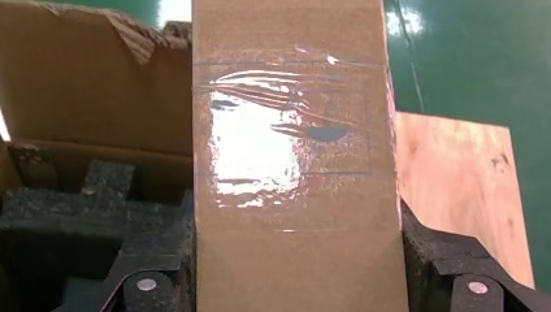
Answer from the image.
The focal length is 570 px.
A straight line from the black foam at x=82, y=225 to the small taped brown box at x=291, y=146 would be 369mm long.
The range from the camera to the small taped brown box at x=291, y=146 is 148mm.
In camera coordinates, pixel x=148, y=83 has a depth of 453mm.
